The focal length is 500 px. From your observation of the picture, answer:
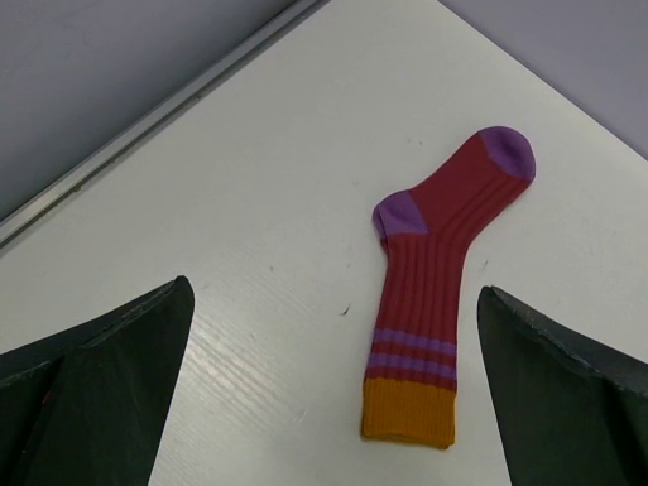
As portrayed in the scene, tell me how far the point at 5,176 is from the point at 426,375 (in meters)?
0.363

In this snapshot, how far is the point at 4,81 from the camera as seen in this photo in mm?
336

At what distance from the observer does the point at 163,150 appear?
1.427 feet

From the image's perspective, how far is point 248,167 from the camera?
44.6 centimetres

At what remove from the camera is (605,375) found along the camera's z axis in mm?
79

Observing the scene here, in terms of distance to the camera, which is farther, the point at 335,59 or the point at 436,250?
the point at 335,59

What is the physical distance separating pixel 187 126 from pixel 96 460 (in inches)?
15.27

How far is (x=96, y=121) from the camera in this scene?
0.438 meters

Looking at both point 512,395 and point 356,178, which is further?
point 356,178

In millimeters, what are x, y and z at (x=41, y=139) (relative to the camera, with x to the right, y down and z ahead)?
(-222, -82, 398)

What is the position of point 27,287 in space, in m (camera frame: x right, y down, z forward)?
(-0.214, 0.032, 0.368)

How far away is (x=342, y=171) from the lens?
18.30 inches

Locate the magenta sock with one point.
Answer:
[438,290]

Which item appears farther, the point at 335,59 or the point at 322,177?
the point at 335,59

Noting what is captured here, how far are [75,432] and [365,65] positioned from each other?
49.6 cm

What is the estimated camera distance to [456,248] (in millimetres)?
447

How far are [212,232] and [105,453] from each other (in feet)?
1.049

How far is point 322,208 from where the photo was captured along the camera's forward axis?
1.457 feet
